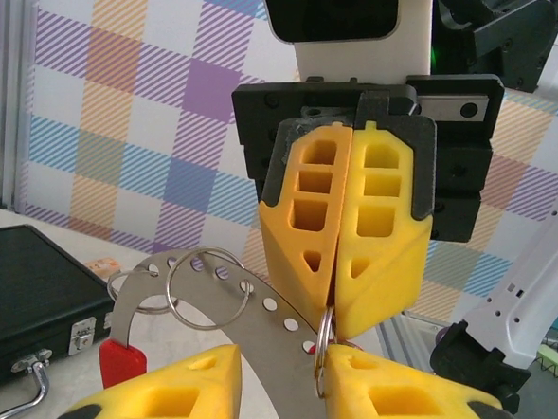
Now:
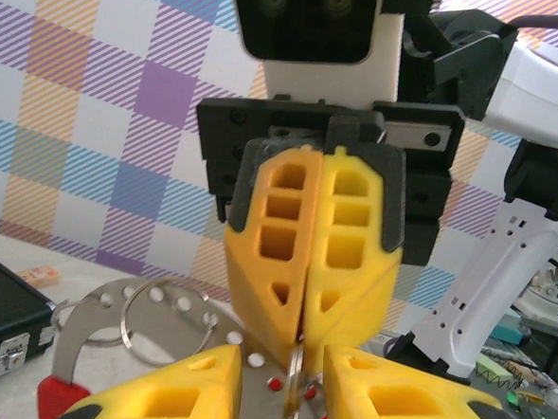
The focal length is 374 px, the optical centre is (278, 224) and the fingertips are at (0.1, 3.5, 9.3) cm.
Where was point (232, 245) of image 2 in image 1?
[266, 218]
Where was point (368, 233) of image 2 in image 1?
[398, 203]
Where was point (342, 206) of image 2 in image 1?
[373, 178]
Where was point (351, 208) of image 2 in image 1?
[382, 179]
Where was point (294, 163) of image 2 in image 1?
[325, 139]
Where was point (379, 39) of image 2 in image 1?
[406, 9]
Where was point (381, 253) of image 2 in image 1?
[411, 221]
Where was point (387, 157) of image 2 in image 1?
[417, 129]
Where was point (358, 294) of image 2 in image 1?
[389, 260]
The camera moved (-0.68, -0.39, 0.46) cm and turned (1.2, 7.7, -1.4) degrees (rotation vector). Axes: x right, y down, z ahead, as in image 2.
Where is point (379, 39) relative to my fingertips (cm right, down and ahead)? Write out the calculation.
In image 1: (406, 9)
Lens distortion: small
Without the rotation = (406, 9) rotated by (-1.2, -7.7, 1.4) degrees = (356, 29)
Disparity in x = 356 - 379 = -23 px
Pixels from centre = 356 - 278 = 78 px
Depth = (focal length * move right - pixels from centre * move ahead) / disparity = (374 * (-0.68) - 78 * 0.46) / (-23) = (-254.32 - 35.88) / (-23) = -290.2 / (-23) = 12.6 cm
Right of the camera = (x - centre x) * depth / focal length = (379 - 278) * 12.6 / 374 = 3.4 cm
Down from the camera = (y - centre y) * depth / focal length = (39 - 224) * 12.6 / 374 = -6.2 cm
From the fingertips = (right, down, depth) - fingertips = (3.4, -6.2, 12.6) - (0.1, 3.5, 9.3) = (3.3, -9.7, 3.3) cm
Would closing now pinch that exact spot? no
